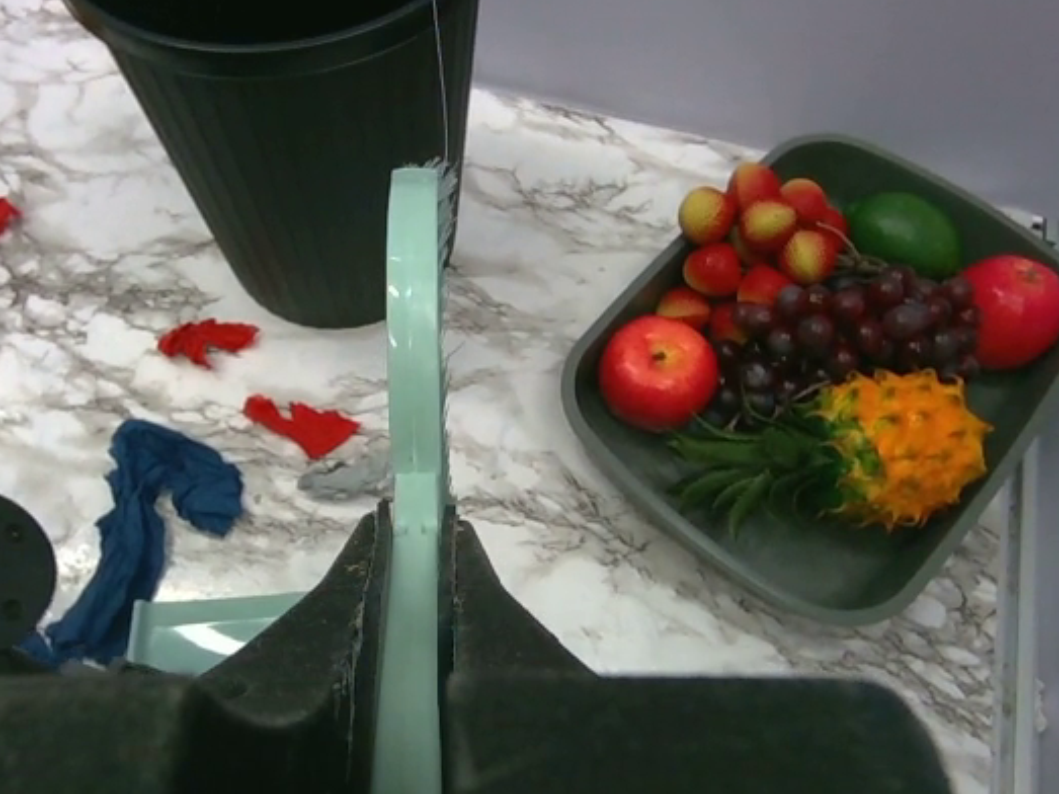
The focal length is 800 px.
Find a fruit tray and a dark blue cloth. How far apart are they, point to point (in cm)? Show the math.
Fruit tray: pixel (821, 572), depth ≈ 51.6 cm
Dark blue cloth: pixel (158, 460), depth ≈ 54.3 cm
Difference in the image plane ≈ 44.7 cm
Depth difference = 54.3 − 51.6 = 2.7 cm
Distance = √(difference in the image plane² + depth difference²) = √(44.7² + 2.7²) = 44.8 cm
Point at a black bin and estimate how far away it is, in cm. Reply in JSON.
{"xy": [276, 55], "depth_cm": 35.7}
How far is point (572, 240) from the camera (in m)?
0.647
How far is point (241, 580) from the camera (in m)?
0.528
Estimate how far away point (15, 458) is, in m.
0.568
